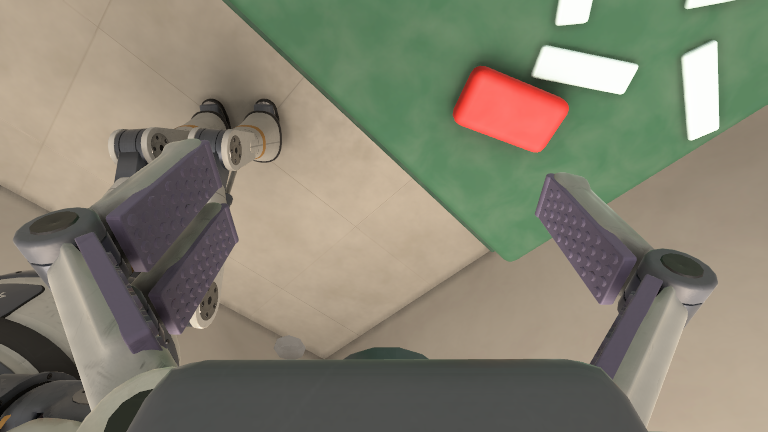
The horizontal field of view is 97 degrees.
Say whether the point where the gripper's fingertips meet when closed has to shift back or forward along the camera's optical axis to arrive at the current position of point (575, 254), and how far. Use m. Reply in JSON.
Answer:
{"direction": "back", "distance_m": 0.024}

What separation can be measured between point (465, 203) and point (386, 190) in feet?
2.940

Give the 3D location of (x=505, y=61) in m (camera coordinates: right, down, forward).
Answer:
(0.113, -0.143, 0.318)

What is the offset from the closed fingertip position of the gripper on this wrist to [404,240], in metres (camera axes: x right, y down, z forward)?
(0.086, 0.110, 1.297)

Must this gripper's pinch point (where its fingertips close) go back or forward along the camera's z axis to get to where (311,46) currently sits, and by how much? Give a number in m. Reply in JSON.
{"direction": "forward", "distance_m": 0.178}

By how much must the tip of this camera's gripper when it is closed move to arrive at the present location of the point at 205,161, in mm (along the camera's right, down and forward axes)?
(-60, -10, -16)

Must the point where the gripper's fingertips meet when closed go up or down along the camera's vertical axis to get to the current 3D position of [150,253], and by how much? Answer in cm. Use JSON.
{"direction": "down", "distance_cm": 1.9}

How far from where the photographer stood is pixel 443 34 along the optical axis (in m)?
0.306

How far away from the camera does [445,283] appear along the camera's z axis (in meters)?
1.543

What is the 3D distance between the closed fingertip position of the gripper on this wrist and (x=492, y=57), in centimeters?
25.0

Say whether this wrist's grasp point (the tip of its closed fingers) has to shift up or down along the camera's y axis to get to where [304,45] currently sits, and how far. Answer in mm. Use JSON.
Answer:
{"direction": "up", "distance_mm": 145}

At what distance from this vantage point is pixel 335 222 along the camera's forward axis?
54.20 inches

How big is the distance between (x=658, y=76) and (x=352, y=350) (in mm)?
1698

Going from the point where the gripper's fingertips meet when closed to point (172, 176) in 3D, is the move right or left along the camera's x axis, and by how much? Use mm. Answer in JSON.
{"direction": "left", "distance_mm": 61}

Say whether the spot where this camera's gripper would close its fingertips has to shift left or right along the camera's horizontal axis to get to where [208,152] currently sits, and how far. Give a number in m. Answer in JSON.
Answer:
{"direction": "left", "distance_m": 0.060}

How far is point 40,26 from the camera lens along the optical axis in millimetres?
985

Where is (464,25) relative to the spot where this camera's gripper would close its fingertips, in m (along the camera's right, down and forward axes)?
(0.071, -0.159, 0.169)

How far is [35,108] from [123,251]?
1.526 m

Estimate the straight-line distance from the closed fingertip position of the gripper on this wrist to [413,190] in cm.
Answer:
117.1

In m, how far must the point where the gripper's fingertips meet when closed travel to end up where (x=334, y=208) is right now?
1.222
